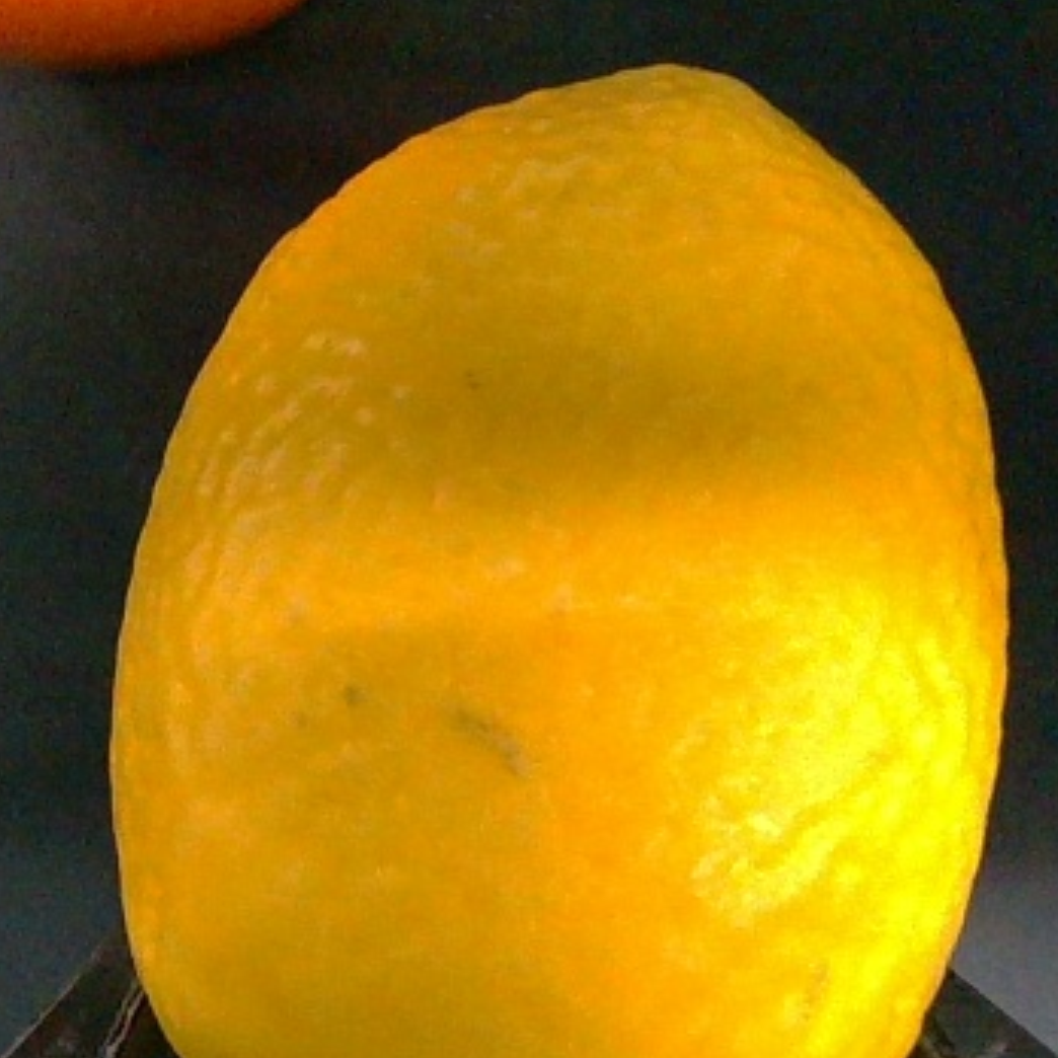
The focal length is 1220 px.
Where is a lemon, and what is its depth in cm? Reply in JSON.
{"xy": [560, 697], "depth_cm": 6.2}
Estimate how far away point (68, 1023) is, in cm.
7.9
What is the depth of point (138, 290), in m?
0.221
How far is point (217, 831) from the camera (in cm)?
6.7
